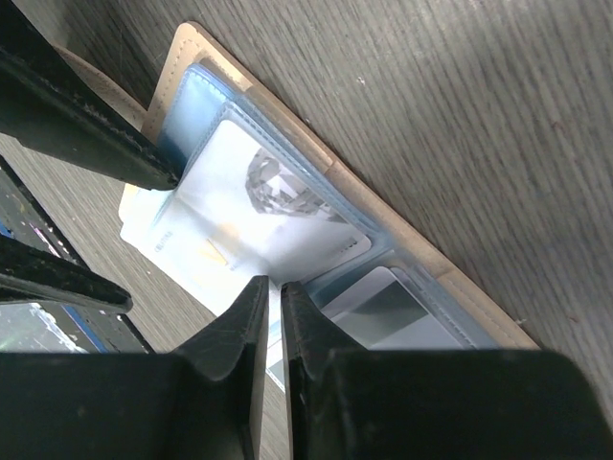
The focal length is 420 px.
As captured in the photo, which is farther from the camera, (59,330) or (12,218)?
(59,330)

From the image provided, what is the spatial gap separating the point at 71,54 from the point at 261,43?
8.1cm

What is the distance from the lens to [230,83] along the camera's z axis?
0.371 ft

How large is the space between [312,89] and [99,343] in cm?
26.7

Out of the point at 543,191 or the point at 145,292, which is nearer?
the point at 543,191

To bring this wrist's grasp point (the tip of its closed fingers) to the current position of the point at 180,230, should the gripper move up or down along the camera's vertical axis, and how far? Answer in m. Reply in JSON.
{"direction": "up", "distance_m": 0.020}

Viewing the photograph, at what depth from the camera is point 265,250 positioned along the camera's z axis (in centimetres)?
13.5

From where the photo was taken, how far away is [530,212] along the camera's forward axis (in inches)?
3.84

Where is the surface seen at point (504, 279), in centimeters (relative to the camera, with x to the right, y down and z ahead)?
(5.1, 1.3, 11.0)

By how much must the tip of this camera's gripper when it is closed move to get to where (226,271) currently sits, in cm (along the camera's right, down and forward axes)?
(-1.7, -0.5, 0.3)

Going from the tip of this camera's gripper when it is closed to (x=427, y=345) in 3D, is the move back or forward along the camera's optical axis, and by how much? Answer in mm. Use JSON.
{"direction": "back", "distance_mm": 28}

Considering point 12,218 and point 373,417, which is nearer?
point 373,417

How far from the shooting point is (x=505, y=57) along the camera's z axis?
0.275ft

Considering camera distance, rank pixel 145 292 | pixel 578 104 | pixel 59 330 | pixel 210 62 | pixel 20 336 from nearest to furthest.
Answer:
pixel 578 104
pixel 210 62
pixel 145 292
pixel 59 330
pixel 20 336

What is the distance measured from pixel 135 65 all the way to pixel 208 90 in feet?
0.122

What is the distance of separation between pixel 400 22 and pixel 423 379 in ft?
0.261

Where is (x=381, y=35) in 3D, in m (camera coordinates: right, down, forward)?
(0.016, -0.043, 0.092)

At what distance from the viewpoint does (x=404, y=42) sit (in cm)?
9.1

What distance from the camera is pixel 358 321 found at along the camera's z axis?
0.425 feet

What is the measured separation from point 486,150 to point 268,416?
0.605 feet

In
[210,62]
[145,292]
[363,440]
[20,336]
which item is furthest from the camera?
[20,336]

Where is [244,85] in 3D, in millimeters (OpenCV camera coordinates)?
(-17, -39, 112)

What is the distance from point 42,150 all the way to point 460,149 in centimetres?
13.2

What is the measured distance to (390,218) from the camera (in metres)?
0.114

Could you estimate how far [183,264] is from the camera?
161mm

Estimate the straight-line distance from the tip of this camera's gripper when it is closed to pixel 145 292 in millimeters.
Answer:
101

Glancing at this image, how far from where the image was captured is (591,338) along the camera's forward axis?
0.352 feet
